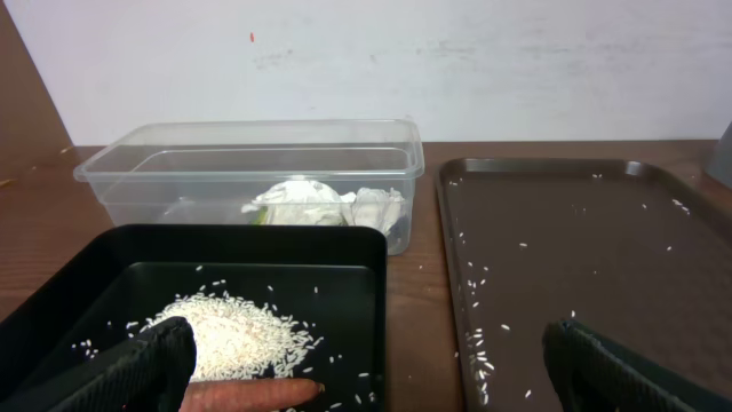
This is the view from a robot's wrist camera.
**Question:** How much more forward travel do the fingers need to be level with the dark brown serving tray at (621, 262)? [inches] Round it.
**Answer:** around 9 in

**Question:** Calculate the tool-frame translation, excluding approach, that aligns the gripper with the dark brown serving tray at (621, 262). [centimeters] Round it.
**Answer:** right 24 cm, down 13 cm

